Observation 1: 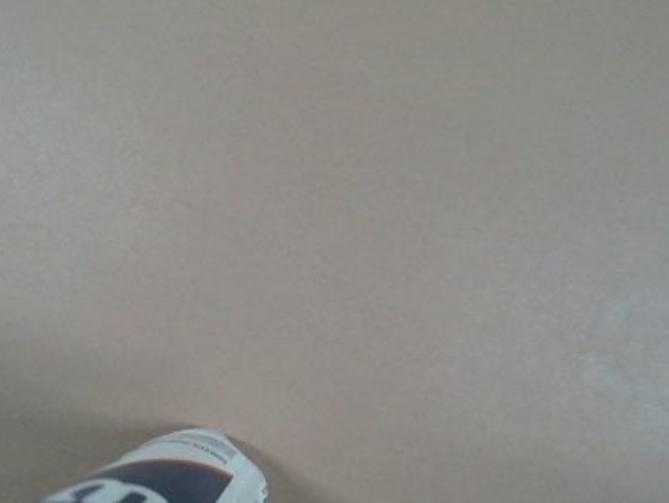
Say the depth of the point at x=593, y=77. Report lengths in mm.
about 375mm
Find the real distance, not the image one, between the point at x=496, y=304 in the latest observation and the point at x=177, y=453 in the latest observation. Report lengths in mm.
about 179mm
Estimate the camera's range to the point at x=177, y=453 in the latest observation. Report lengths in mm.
about 263mm
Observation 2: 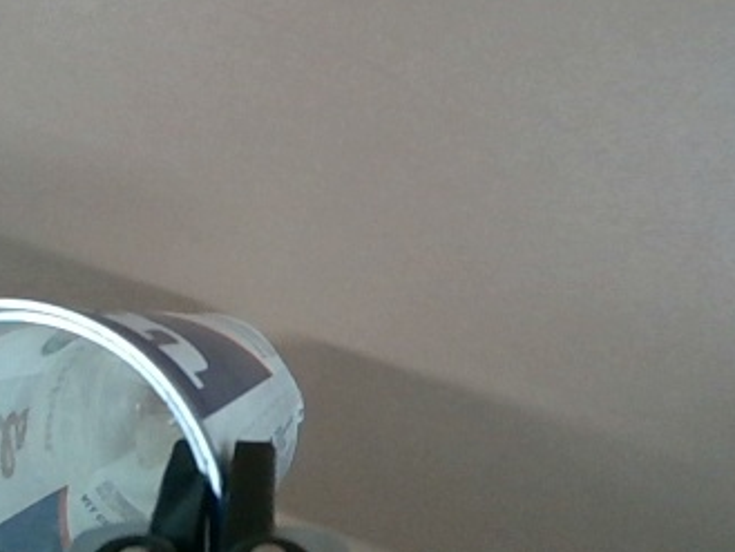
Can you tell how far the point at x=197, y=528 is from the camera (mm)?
about 139mm
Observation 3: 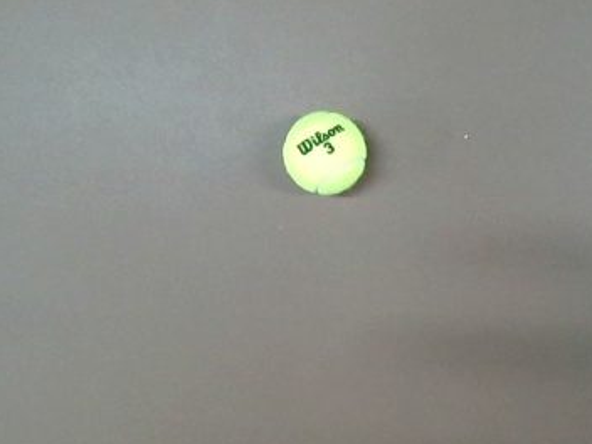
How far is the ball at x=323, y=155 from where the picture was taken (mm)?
about 524mm
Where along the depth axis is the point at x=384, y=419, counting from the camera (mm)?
about 599mm
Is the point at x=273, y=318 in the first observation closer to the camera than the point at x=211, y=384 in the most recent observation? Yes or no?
yes
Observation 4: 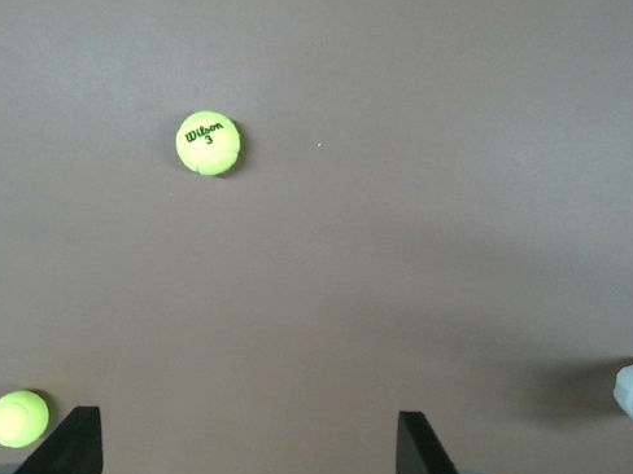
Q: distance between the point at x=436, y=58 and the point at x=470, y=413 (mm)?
about 428mm
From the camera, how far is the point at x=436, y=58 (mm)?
about 569mm
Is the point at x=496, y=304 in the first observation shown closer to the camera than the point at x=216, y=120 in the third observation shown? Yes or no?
yes
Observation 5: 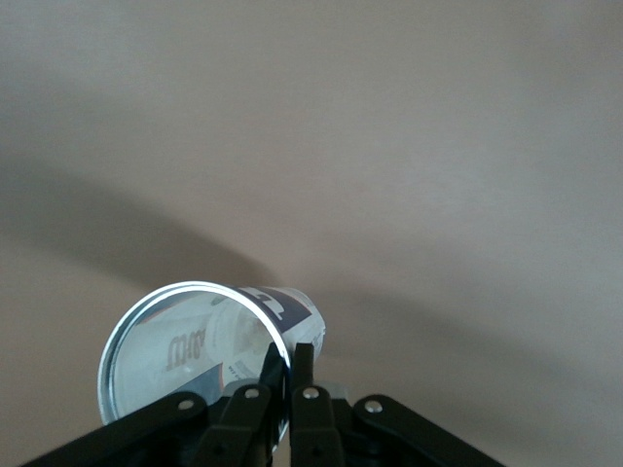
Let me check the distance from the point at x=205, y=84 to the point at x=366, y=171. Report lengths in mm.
about 175mm
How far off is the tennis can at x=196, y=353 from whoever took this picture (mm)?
about 202mm
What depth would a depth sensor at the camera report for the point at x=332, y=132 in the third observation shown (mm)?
about 526mm
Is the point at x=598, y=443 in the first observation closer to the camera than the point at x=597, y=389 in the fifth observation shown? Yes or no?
yes
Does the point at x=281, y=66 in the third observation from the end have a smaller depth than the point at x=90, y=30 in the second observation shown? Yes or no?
no
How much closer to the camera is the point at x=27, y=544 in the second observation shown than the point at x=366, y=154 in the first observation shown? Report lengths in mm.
169mm
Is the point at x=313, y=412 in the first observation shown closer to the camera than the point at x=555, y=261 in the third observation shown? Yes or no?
yes
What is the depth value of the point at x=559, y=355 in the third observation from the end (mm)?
about 571mm
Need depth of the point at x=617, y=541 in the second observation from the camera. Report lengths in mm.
about 382mm
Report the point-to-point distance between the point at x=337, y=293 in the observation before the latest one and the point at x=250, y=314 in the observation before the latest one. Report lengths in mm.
about 109mm
